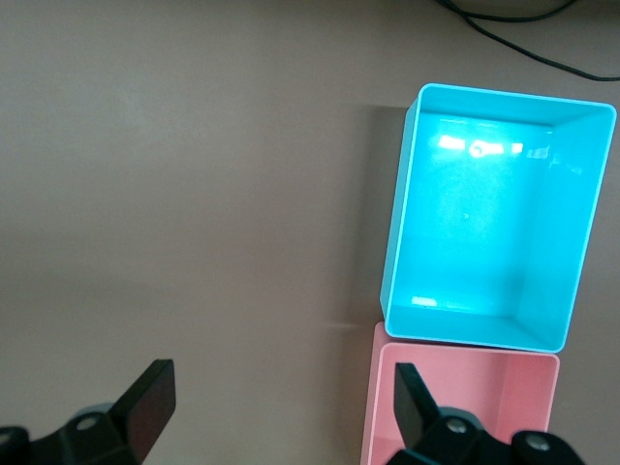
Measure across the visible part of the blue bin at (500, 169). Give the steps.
Actual size: about 32.4 cm
Edges: (478, 344), (514, 93)
Size in pixels = sqrt((514 - 478)^2 + (344 - 93)^2) = 254 px
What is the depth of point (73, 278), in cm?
58.7
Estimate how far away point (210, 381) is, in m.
0.611
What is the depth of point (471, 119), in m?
0.554
